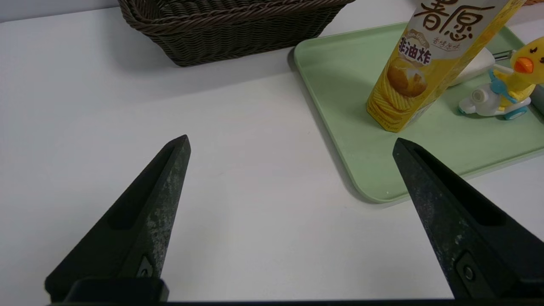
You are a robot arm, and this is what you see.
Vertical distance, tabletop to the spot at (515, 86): 6.0 cm
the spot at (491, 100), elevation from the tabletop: 3.9 cm
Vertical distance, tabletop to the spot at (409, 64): 10.3 cm
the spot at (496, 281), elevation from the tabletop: 22.9 cm
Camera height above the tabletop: 30.1 cm
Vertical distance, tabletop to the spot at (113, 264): 23.1 cm
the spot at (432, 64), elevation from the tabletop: 11.8 cm
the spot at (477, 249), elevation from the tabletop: 22.6 cm
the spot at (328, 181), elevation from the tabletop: 0.0 cm
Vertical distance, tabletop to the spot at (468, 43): 14.8 cm
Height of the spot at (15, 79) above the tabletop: 0.0 cm
